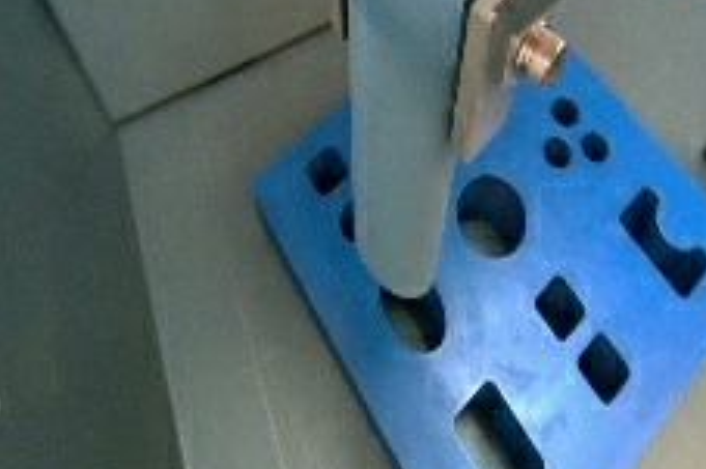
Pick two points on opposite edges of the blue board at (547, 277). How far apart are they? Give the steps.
Physical span ~ 23.8 cm
Endpoints: (356, 387), (702, 190)
Span in pixels = sqrt((702 - 356)**2 + (387 - 190)**2) = 398 px
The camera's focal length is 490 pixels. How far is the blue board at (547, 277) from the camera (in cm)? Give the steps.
Depth = focal length * physical span / span in pixels = 490 * 23.8 / 398 = 29.3 cm
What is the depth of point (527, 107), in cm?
33.5
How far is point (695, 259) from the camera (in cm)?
30.3
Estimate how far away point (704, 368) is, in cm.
31.8
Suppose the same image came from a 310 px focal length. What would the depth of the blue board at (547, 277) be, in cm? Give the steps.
Depth = focal length * physical span / span in pixels = 310 * 23.8 / 398 = 18.5 cm
